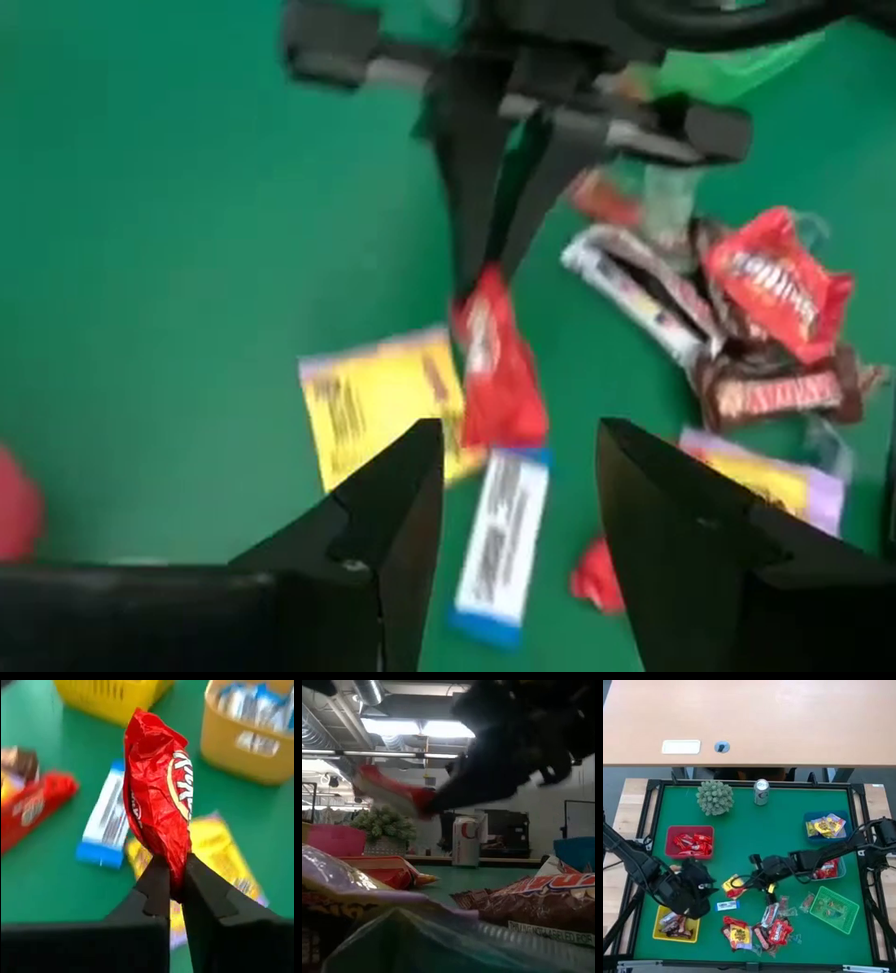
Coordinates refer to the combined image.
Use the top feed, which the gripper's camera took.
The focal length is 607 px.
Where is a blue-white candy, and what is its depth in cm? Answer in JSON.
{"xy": [491, 532], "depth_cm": 27.4}
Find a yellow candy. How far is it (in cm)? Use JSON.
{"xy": [378, 404], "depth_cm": 29.3}
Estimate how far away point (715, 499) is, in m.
0.072
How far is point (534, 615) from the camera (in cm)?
27.2
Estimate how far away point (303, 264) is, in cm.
32.7
